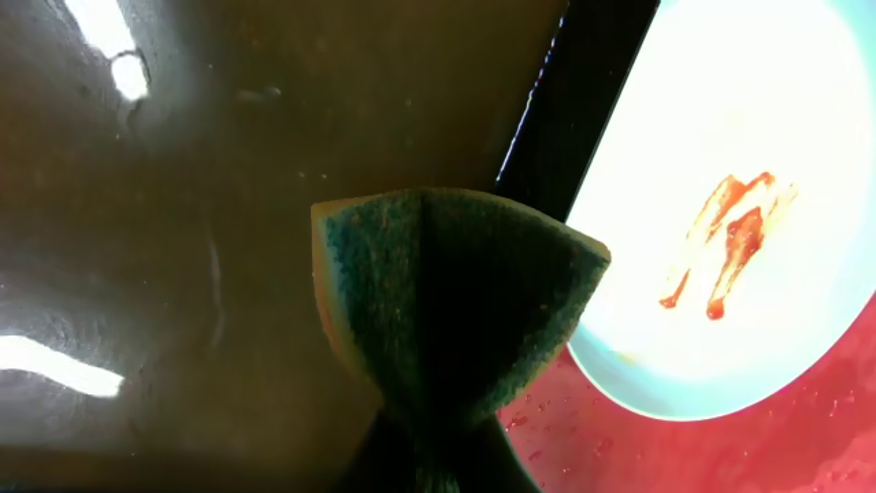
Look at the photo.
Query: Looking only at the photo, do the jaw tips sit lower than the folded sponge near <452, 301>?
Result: yes
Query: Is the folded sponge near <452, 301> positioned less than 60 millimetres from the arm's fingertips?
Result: yes
